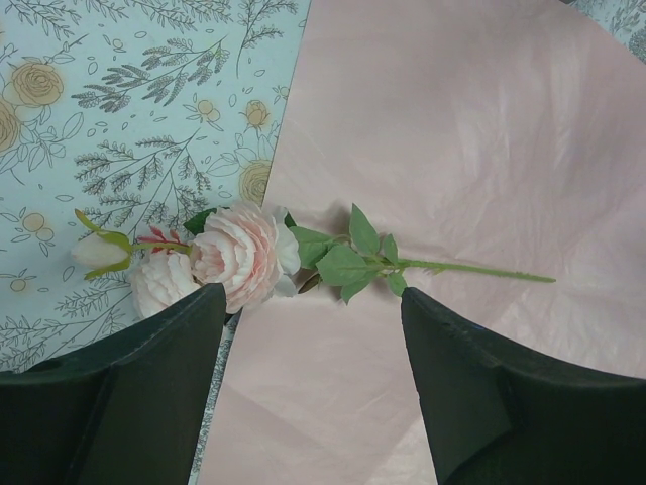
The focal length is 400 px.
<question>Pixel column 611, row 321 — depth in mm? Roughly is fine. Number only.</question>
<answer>487</answer>
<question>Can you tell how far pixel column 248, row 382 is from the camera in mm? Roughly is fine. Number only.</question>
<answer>328</answer>
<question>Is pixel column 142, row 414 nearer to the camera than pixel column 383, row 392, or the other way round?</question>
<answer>pixel column 142, row 414</answer>
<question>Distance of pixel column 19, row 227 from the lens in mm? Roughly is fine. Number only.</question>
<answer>254</answer>
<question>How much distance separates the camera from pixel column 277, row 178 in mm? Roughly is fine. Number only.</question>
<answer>317</answer>
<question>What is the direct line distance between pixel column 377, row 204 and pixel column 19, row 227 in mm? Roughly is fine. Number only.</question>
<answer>269</answer>
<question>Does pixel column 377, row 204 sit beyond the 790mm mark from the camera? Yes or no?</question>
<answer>no</answer>
